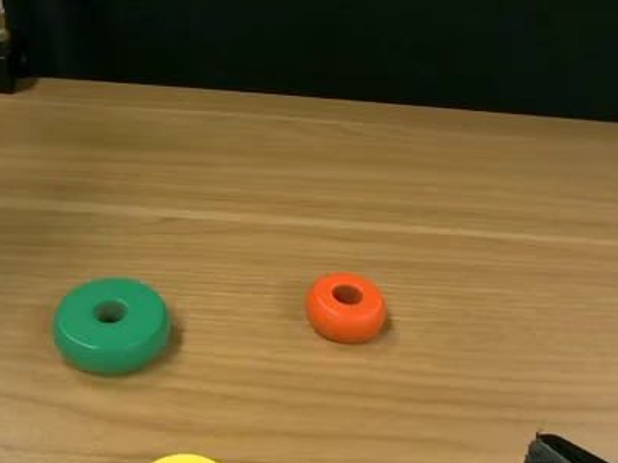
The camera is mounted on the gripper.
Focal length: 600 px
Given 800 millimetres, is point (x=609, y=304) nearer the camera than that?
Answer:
yep
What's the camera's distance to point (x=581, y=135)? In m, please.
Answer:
0.628 metres
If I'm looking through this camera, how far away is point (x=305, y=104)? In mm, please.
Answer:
604 millimetres
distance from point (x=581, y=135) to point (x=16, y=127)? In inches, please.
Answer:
21.0 inches
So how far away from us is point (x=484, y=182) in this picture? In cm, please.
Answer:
51.2 centimetres
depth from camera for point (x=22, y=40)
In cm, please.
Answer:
57.4 centimetres
